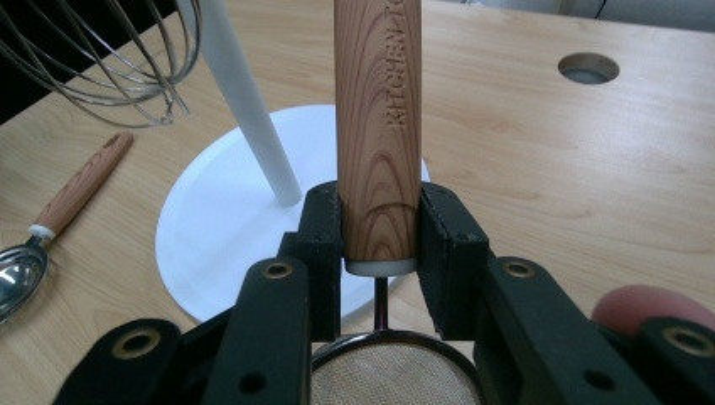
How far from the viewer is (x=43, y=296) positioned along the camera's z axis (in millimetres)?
270

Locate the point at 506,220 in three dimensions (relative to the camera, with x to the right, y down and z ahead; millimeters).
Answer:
(102, 12, 249)

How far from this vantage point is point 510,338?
0.061 meters

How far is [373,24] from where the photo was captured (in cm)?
8.9

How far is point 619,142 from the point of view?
275 millimetres

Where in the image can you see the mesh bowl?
(392, 377)

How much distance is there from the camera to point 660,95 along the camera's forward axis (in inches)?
11.74

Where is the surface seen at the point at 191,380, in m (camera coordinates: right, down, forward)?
(-0.028, 0.030, 0.061)

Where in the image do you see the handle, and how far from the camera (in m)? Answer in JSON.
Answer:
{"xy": [380, 127], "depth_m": 0.092}

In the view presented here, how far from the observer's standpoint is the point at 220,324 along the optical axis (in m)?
0.069

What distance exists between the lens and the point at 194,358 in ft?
0.211

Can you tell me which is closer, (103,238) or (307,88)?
(103,238)

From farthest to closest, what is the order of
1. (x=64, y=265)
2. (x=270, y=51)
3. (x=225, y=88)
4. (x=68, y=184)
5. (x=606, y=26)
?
1. (x=270, y=51)
2. (x=606, y=26)
3. (x=68, y=184)
4. (x=64, y=265)
5. (x=225, y=88)

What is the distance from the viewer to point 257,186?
11.40 inches

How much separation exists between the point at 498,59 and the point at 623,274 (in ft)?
0.760

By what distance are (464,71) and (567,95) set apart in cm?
9.4

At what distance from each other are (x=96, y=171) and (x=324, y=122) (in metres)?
0.209

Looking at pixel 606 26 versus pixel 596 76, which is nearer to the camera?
pixel 596 76

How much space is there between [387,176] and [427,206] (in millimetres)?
13
